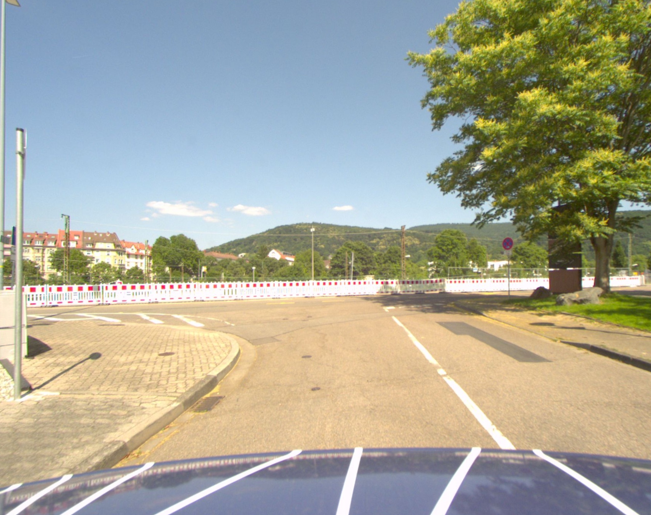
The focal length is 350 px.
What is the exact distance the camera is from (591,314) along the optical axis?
32.4 feet

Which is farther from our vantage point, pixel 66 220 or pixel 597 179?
pixel 66 220

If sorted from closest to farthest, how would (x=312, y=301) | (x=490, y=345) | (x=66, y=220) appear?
(x=490, y=345) → (x=312, y=301) → (x=66, y=220)

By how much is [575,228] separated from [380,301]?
35.2ft

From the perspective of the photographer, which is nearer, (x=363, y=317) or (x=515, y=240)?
(x=363, y=317)

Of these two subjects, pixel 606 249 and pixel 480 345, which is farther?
pixel 606 249

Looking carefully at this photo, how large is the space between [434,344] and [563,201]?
6.42 meters

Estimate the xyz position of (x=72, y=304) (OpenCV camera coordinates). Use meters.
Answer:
(-12.13, 2.33, 18.17)

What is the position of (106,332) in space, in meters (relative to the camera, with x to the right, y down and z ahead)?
(-6.26, 2.21, 10.69)

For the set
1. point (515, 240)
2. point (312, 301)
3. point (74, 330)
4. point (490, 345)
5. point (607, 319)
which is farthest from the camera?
point (312, 301)

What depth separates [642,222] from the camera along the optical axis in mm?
12869

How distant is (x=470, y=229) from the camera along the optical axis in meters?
12.3

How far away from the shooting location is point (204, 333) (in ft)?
36.3

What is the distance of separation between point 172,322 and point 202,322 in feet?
3.32

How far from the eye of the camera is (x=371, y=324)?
11129 mm

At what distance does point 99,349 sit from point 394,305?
12.9 metres

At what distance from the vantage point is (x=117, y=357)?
721 cm

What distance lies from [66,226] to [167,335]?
5070 cm

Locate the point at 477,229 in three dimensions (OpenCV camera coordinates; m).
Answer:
(5.71, -1.02, 12.50)

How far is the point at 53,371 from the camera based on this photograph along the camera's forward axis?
6.09m

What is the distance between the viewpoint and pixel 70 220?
2024 inches

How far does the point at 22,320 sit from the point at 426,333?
8.43m

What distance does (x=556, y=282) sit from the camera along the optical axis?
15.6 metres
